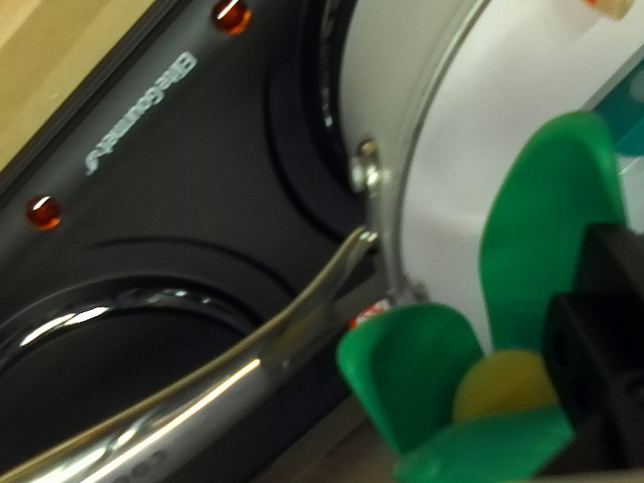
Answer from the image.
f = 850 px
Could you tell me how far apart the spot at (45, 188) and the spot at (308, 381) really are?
The estimated distance from the spot at (308, 381) to the spot at (45, 188) is 15.7cm.
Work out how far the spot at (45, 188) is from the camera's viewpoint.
From where the picture was taken, the spot at (45, 188) is about 29.8cm away.
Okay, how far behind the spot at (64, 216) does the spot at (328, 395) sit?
The range offset of the spot at (328, 395) beyond the spot at (64, 216) is 10.7cm.
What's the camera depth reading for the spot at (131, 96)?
Looking through the camera, the spot at (131, 96) is about 29.1cm away.
